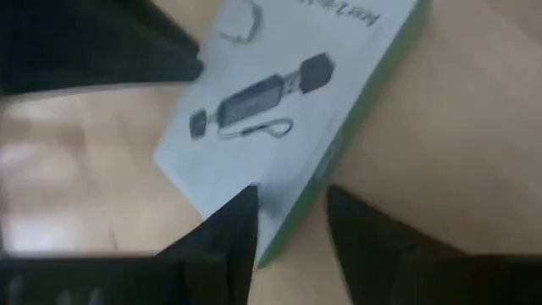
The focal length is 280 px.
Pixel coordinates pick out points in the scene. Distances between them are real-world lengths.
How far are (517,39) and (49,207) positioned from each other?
1.113 ft

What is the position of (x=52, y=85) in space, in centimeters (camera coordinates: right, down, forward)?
(-8.7, -2.7, 10.9)

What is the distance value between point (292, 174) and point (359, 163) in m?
0.03

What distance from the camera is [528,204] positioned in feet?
0.25

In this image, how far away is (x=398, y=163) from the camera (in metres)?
0.10

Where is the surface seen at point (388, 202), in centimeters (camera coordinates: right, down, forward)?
(4.1, 1.7, 9.6)

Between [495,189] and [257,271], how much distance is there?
0.10m

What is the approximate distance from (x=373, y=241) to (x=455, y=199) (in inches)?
1.34

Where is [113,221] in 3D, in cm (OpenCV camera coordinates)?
(-11.0, 4.8, 19.3)

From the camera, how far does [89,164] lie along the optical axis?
0.706 feet

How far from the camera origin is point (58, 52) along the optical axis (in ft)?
0.34

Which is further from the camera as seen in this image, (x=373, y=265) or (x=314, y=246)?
(x=314, y=246)

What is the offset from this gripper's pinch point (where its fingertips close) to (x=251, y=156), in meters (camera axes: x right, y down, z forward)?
(-0.019, -0.017, 0.017)

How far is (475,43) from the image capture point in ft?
0.27

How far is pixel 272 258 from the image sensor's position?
0.12 m

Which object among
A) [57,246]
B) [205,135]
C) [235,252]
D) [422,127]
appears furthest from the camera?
[57,246]

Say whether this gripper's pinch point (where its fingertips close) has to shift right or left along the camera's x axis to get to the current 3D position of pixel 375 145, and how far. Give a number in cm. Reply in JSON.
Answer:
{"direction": "right", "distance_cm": 2.7}

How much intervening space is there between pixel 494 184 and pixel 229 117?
0.10 metres

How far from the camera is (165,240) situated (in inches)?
6.36

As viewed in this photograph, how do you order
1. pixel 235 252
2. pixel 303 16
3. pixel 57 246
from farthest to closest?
pixel 57 246
pixel 303 16
pixel 235 252

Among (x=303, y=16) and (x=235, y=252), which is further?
(x=303, y=16)

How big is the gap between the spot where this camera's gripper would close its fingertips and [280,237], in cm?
2.0

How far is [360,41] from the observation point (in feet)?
0.33

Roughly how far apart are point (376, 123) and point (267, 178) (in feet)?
0.17

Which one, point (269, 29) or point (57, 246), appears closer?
point (269, 29)

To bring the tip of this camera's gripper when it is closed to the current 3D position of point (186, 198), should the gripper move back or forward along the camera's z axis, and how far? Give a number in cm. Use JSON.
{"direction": "forward", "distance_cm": 4.2}

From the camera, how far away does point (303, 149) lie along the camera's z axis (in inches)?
4.43
